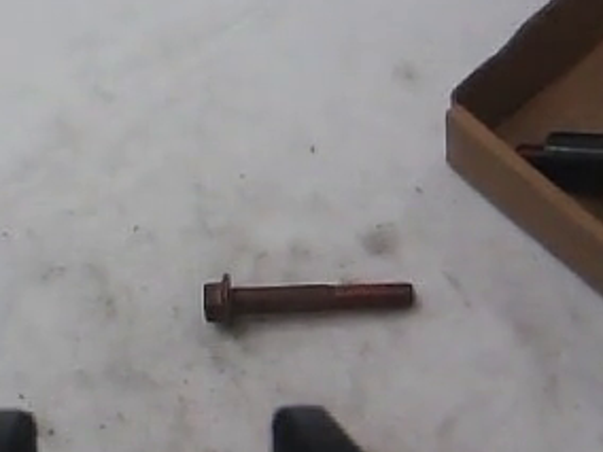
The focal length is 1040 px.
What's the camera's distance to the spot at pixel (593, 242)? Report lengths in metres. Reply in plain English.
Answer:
In this image, the depth of the spot at pixel (593, 242) is roughly 0.350 meters.
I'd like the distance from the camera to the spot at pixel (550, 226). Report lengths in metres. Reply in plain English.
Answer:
The scene depth at the spot at pixel (550, 226) is 0.367 meters.
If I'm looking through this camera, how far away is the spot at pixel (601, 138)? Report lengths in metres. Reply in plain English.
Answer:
The distance between the lens and the spot at pixel (601, 138) is 0.379 meters.
